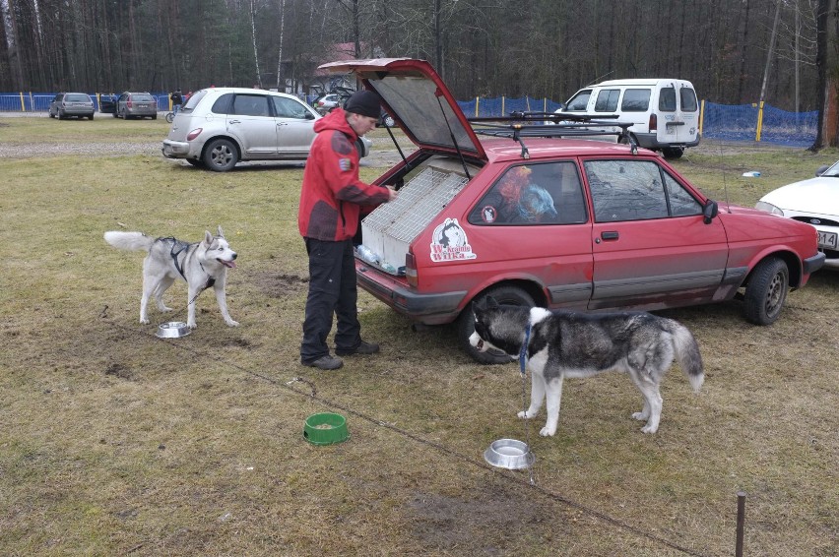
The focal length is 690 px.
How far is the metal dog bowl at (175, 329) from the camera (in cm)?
613.3
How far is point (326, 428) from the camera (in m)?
4.336
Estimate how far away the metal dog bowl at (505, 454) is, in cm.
412.9
